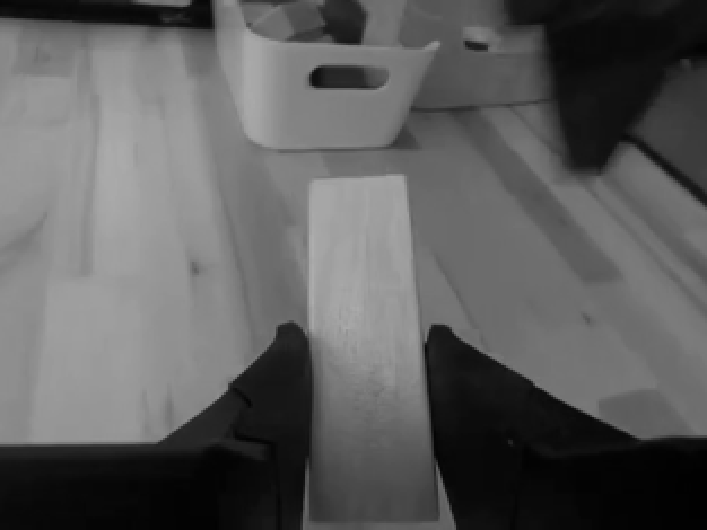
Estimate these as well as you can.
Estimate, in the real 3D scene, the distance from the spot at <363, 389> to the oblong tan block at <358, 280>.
25 mm.

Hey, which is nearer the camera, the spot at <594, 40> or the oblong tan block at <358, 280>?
The oblong tan block at <358, 280>.

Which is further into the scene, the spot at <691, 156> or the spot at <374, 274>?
The spot at <691, 156>.

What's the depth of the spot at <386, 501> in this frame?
94 mm.

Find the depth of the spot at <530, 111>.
486 mm.

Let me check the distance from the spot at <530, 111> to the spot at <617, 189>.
123 mm.

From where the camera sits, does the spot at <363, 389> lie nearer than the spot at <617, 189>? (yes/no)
Yes.

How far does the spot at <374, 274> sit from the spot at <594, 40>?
101 mm.

